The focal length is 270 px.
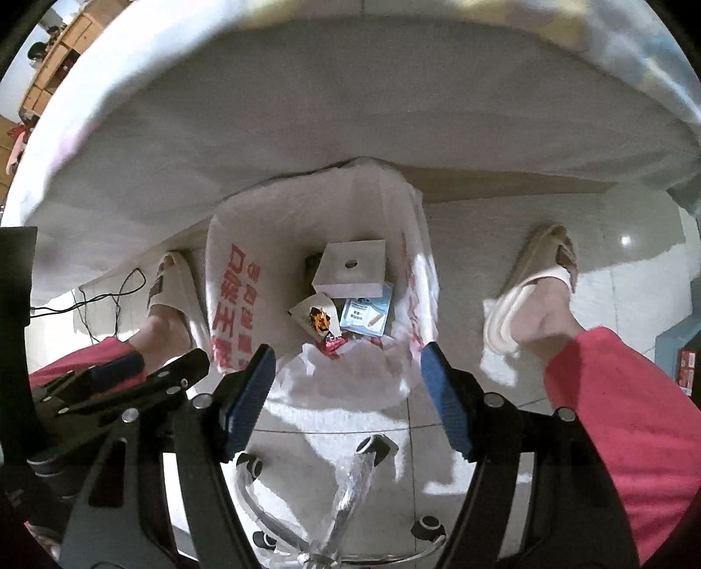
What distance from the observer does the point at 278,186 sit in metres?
0.266

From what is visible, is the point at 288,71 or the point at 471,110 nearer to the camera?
the point at 288,71

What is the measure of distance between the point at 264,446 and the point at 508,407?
21.57 inches

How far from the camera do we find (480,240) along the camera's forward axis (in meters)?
0.442

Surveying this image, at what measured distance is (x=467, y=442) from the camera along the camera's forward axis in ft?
0.208

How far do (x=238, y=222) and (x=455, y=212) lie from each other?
36.3cm

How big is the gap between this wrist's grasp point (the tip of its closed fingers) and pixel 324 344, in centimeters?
30.3

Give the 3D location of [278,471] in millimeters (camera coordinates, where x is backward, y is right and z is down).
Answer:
(-452, -151, 401)

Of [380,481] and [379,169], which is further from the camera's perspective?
[380,481]

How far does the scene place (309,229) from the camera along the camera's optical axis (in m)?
0.375

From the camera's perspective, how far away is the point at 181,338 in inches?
17.12

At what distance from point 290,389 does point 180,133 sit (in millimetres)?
240

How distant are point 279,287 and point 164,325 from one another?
246 mm

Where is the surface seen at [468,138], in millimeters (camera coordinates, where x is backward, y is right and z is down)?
(-152, 80, -97)

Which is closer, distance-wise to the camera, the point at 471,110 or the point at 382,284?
the point at 471,110

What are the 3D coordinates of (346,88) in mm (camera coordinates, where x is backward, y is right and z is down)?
(-95, -2, -83)

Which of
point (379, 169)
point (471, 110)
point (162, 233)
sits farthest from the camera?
point (162, 233)

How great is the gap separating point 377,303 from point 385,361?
0.151 m

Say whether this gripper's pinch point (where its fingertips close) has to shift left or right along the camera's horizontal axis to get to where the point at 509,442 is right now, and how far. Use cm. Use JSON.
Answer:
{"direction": "right", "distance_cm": 4.2}

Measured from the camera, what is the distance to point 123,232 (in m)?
0.212

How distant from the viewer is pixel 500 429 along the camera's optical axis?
6.0 cm

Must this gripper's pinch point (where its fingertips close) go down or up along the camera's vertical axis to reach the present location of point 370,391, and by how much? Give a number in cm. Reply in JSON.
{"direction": "down", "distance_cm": 6.6}

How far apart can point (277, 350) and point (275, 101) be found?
307mm

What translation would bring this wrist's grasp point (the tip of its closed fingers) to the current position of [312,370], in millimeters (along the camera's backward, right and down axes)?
(-124, -38, 51)

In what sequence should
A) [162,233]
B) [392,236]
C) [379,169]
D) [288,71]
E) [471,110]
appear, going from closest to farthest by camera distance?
1. [288,71]
2. [471,110]
3. [379,169]
4. [162,233]
5. [392,236]

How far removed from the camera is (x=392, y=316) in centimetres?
41.2

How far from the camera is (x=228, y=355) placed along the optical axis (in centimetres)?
26.0
